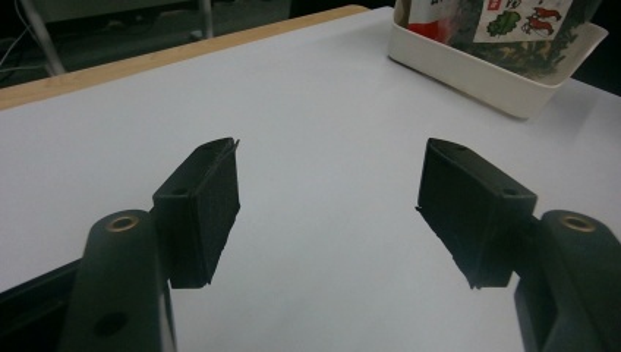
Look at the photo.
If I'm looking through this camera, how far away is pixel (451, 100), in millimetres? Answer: It's roughly 407 millimetres from the lens.
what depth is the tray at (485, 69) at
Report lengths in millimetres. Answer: Around 380 millimetres.
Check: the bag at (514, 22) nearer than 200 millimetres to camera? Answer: no
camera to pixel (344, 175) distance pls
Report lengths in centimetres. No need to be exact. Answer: It's roughly 28 centimetres from the lens.
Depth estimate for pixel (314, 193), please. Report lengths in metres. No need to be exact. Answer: It's about 0.26 metres away.
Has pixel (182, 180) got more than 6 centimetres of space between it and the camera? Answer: yes
